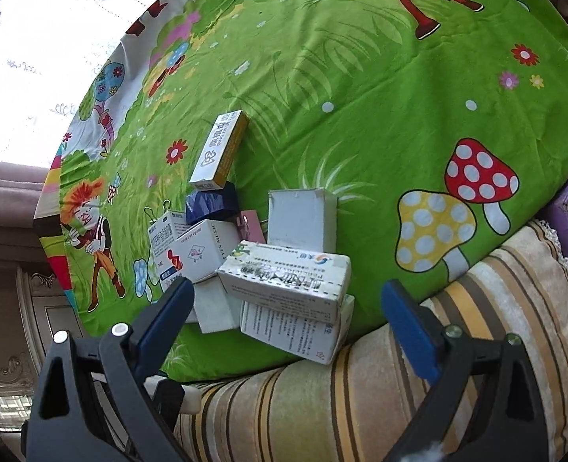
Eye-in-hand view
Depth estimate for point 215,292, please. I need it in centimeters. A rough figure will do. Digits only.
19

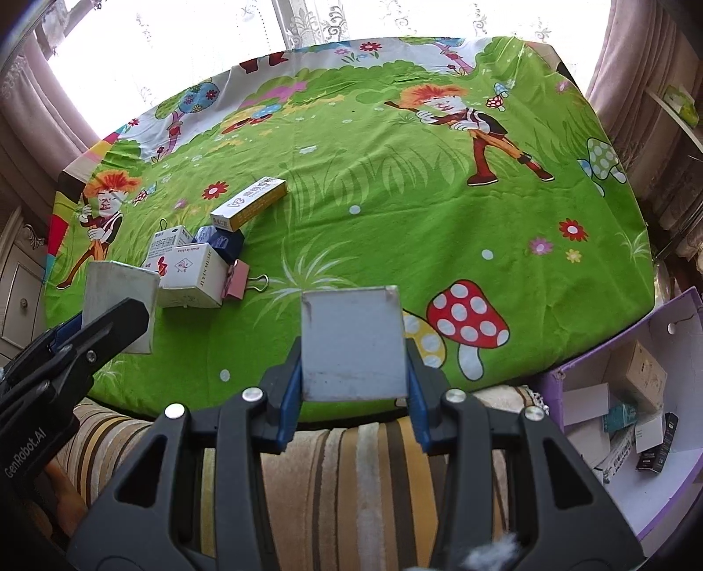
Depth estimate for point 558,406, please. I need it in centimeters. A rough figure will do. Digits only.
13

